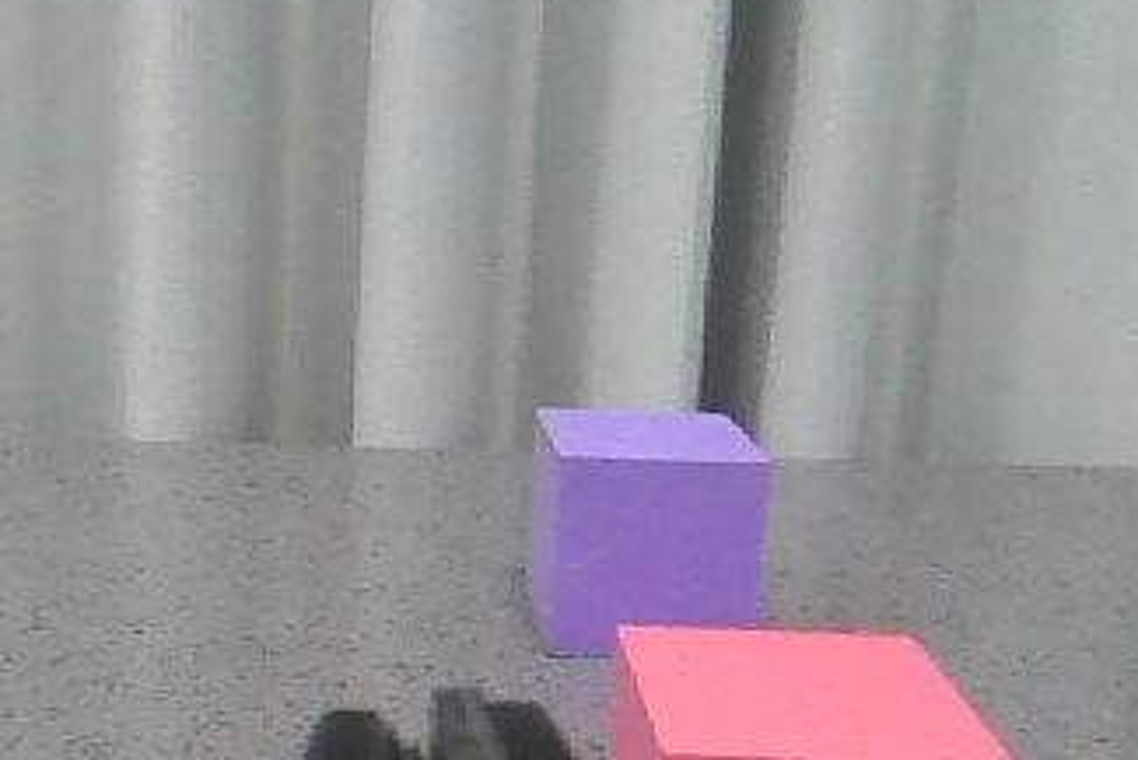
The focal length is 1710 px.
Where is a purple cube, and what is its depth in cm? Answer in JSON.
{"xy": [649, 499], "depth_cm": 47.3}
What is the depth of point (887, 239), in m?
0.73
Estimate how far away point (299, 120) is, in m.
0.71
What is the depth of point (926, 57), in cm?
72.2
